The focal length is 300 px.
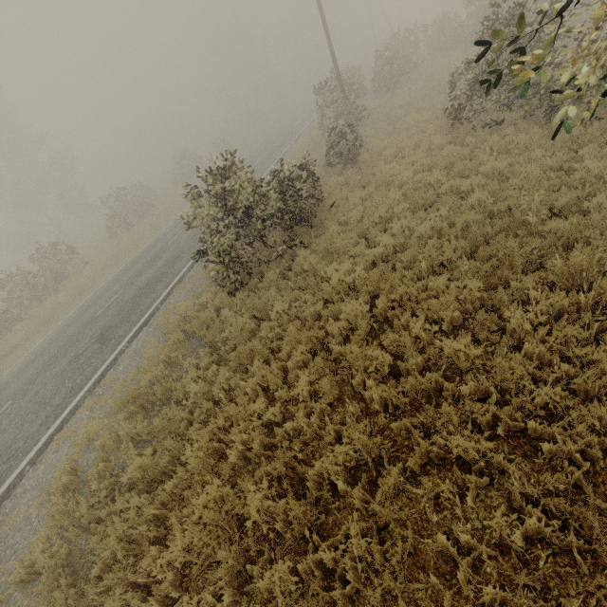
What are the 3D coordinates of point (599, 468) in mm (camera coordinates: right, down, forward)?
(3309, 1837, 3389)

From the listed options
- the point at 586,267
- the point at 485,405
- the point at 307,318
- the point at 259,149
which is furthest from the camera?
the point at 259,149

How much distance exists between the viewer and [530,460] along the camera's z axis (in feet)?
12.1

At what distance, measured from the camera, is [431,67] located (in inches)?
912

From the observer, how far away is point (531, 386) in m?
3.96

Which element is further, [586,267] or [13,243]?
[13,243]

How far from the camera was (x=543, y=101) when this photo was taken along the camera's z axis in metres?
9.57

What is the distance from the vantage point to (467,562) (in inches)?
122

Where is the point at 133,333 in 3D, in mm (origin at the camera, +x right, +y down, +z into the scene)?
(-5872, 1031, 10469)

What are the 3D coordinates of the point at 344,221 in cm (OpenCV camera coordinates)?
(143, -285, 1053)

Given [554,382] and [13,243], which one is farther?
[13,243]

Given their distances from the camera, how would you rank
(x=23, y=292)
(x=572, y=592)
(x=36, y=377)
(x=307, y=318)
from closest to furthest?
(x=572, y=592)
(x=307, y=318)
(x=36, y=377)
(x=23, y=292)

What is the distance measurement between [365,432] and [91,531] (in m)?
5.22

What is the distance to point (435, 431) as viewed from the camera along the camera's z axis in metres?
4.39

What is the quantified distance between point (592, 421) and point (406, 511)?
7.38 ft

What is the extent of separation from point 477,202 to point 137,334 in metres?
11.0

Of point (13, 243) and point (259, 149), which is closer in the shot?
point (259, 149)

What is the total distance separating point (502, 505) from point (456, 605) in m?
1.09

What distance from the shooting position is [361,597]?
11.2ft

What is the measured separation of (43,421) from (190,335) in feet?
14.9

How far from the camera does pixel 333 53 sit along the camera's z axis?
17969 mm
